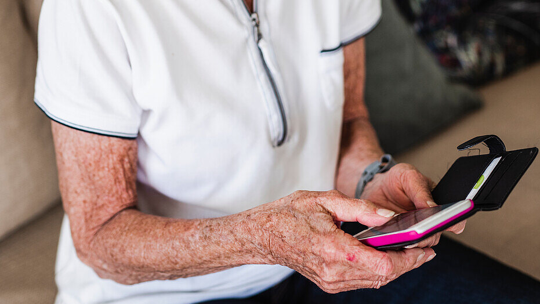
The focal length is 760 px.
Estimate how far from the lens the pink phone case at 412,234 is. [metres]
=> 0.749 metres
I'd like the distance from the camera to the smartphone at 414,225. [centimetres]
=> 75.4 centimetres
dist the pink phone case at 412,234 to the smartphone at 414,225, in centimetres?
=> 1.0 centimetres
